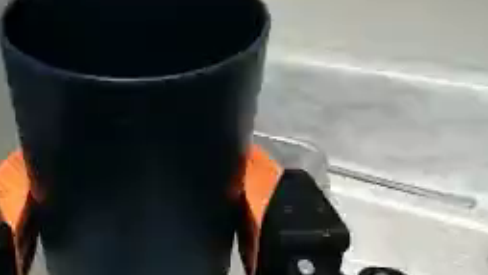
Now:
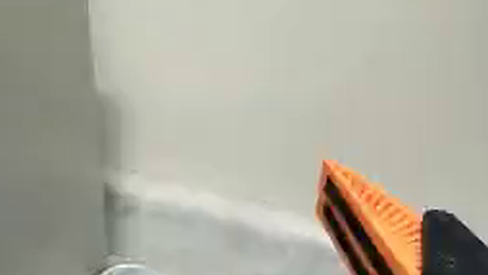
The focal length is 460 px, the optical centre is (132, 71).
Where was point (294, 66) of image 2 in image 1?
out of view
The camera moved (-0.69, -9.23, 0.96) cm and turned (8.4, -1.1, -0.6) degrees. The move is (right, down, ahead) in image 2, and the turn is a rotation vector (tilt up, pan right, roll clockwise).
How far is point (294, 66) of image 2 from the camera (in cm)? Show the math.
In image 1: out of view, so can't triangulate
Estimated depth ≈ 39.3 cm
